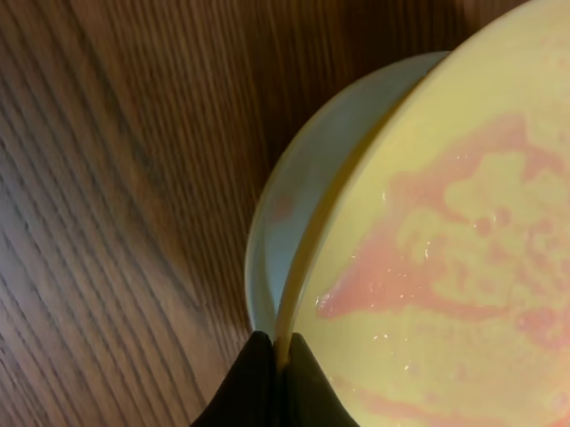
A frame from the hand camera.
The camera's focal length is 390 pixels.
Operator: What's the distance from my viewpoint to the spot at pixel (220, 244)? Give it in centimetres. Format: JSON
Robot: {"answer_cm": 17.9}
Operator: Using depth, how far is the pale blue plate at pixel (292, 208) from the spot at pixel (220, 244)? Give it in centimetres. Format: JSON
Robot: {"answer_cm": 4.4}
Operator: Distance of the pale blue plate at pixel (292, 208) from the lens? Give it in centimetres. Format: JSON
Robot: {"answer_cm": 15.5}
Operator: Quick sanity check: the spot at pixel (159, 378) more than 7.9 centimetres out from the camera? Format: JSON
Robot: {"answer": true}
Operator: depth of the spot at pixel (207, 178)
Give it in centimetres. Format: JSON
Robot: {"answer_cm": 16.9}
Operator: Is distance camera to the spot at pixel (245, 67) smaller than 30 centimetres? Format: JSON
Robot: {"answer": true}
